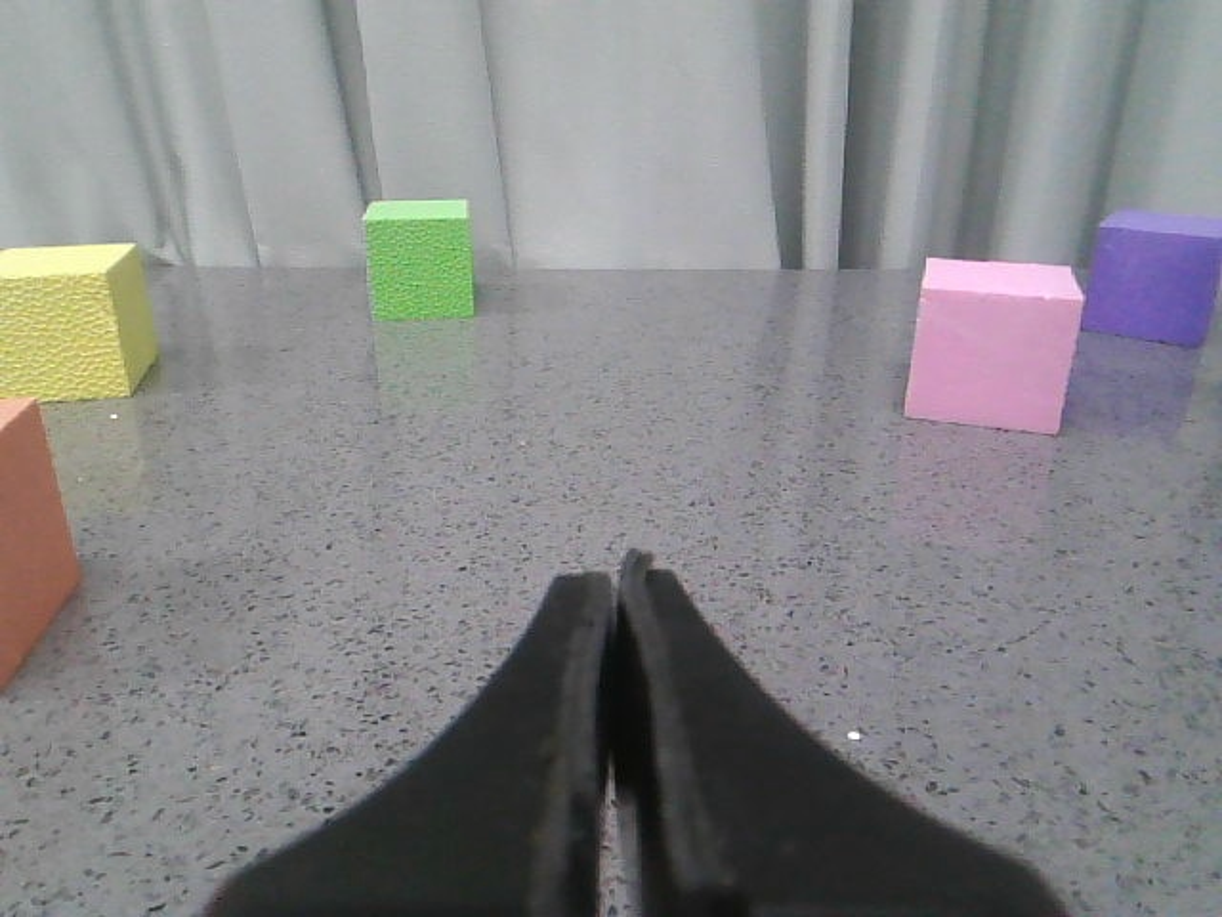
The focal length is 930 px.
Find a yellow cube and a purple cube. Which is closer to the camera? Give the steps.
Yellow cube: at (79, 339), depth ≈ 43.2 cm
Purple cube: at (1156, 268), depth ≈ 51.0 cm
Compare the depths: 43.2 < 51.0
Answer: yellow cube
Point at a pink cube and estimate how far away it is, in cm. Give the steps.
Pixel: (999, 323)
Opposite edges: (985, 424), (1005, 263)
Span in pixels = sqrt((1005 - 985)^2 + (424 - 263)^2) = 162 px
Physical span ≈ 7.5 cm
Distance = focal length * physical span / span in pixels = 930 * 7.5 / 162 = 43.1 cm
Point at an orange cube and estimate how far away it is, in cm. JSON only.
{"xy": [41, 572], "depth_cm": 27.5}
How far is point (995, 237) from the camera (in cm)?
70.5
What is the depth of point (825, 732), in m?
0.234
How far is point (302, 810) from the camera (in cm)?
21.1
